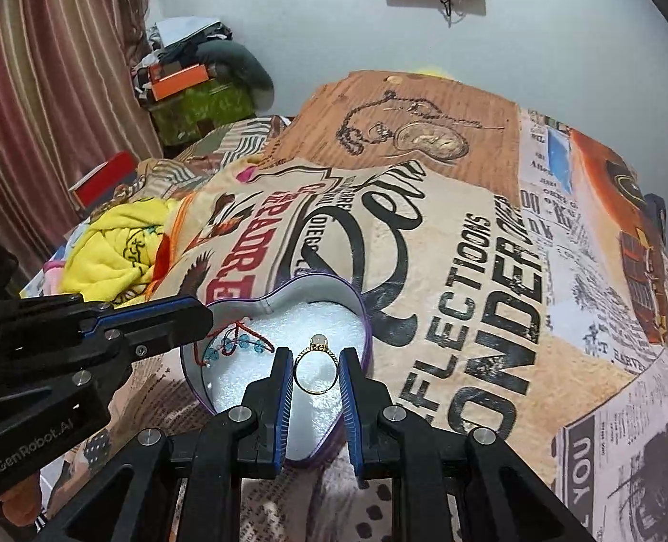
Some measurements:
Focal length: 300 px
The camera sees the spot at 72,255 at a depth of 35.9 centimeters.
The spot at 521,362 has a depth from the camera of 14.0 centimeters.
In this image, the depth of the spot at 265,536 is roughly 9.6 centimeters.
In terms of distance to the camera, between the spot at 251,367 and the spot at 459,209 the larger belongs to the spot at 459,209.
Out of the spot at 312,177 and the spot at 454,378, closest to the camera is the spot at 454,378.
